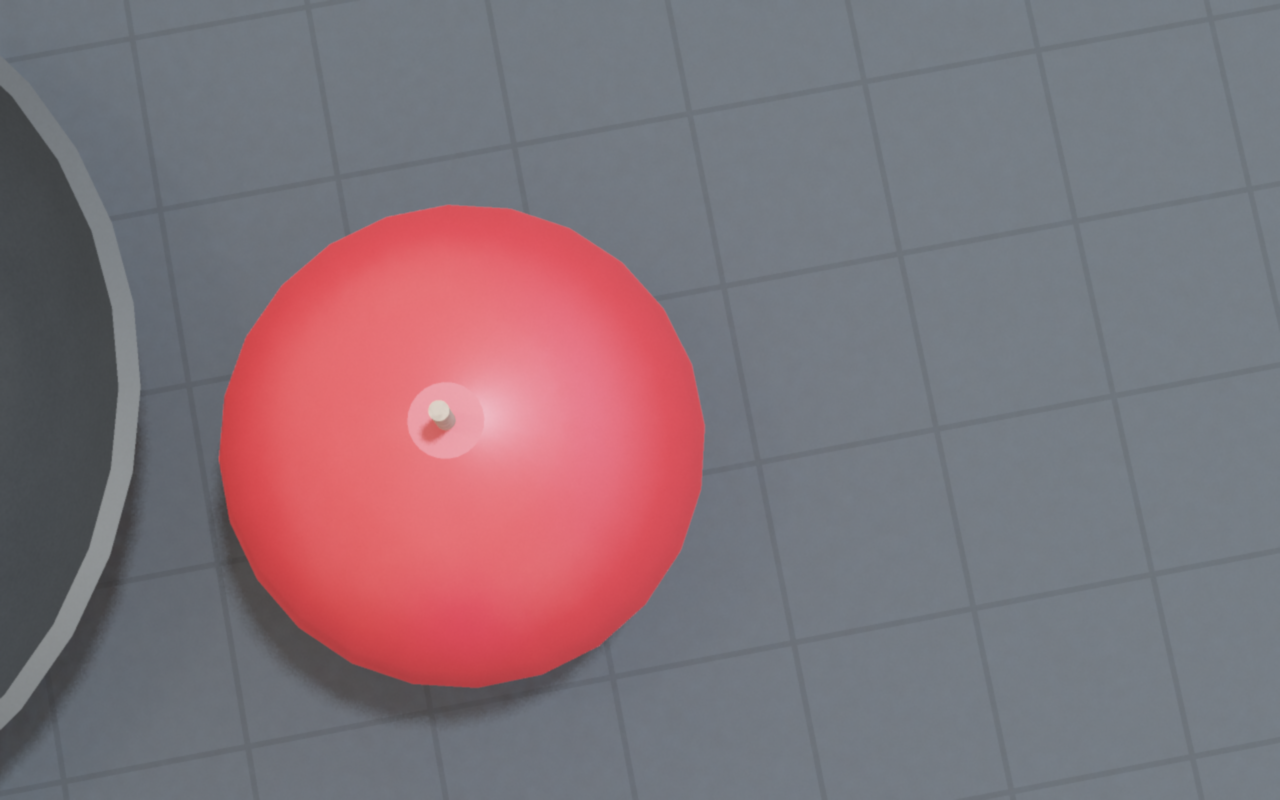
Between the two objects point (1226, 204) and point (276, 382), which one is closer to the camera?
point (276, 382)

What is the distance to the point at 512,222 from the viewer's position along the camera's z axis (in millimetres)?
278

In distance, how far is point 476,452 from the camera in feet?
0.849

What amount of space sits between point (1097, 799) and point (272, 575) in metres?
0.130

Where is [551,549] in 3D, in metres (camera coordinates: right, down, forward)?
(-0.011, 0.019, 0.263)

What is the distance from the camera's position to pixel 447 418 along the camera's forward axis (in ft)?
0.821

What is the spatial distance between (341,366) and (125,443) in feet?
0.136

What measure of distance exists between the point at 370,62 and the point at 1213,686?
162mm

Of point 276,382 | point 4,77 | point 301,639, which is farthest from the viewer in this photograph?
point 301,639

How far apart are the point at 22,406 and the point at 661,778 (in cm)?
11.1

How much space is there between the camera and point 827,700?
316mm

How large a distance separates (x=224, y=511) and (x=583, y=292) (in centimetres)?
8.1

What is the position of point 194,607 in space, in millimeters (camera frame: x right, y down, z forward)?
(-68, 32, 317)

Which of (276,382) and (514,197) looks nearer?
(276,382)

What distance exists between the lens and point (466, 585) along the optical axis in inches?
10.31

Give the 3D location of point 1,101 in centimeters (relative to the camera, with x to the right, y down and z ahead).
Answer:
(-9.0, -4.2, 29.5)

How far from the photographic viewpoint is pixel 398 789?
1.030ft

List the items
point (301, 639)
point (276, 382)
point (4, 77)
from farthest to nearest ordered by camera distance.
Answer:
point (301, 639), point (4, 77), point (276, 382)

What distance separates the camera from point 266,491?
267 millimetres

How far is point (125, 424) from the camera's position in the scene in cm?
28.6

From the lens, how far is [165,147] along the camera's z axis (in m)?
0.326

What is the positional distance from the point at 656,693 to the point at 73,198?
0.112 m

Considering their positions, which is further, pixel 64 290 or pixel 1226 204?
pixel 1226 204
